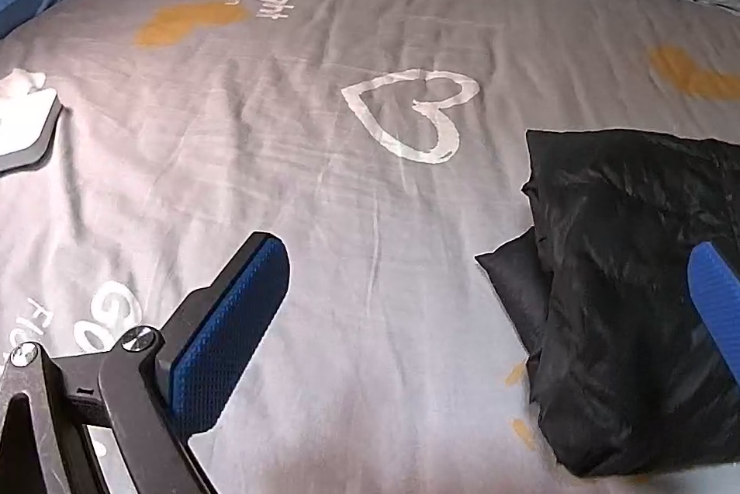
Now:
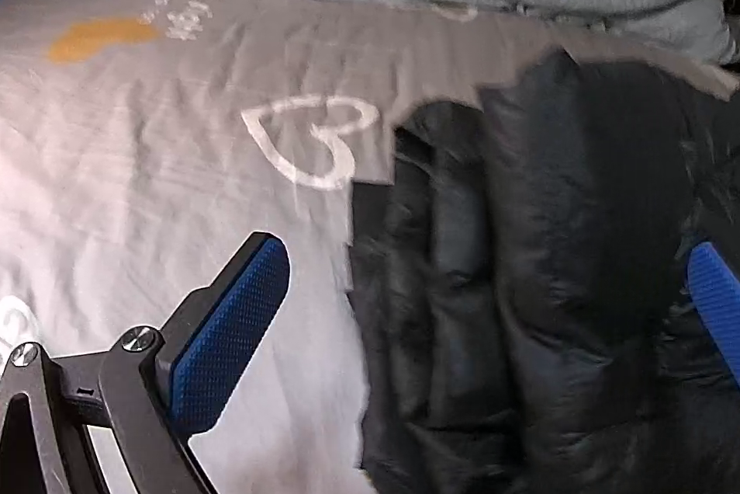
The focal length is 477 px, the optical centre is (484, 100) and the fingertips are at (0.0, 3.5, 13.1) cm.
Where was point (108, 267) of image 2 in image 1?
[214, 248]
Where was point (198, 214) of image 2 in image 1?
[305, 192]
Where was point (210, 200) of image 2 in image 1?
[316, 178]
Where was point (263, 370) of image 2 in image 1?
[374, 343]
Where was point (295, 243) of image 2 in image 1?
[403, 221]
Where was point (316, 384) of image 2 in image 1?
[429, 356]
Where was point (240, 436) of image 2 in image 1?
[350, 408]
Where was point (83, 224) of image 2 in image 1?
[185, 205]
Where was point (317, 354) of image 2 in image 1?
[429, 328]
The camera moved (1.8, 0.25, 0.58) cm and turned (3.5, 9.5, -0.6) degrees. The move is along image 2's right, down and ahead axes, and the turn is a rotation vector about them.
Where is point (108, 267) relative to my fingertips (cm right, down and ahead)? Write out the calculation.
Match in image 1: (214, 248)
Lens distortion: too large to triangulate
Depth ≈ 19.3 cm
Right of the camera ≈ -21.1 cm
Down from the camera ≈ 9.4 cm
Offset = (right, down, depth) − fingertips = (-21.1, 9.4, 19.3) − (0.0, 3.5, 13.1) = (-21.1, 5.9, 6.2) cm
Between the fingers? no
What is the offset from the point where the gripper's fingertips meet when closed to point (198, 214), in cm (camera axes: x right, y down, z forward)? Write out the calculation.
Match in image 1: (305, 192)
Lens distortion: too large to triangulate
Depth ≈ 25.8 cm
Right of the camera ≈ -18.2 cm
Down from the camera ≈ 7.3 cm
Offset = (right, down, depth) − fingertips = (-18.2, 7.3, 25.8) − (0.0, 3.5, 13.1) = (-18.2, 3.8, 12.7) cm
Between the fingers? no
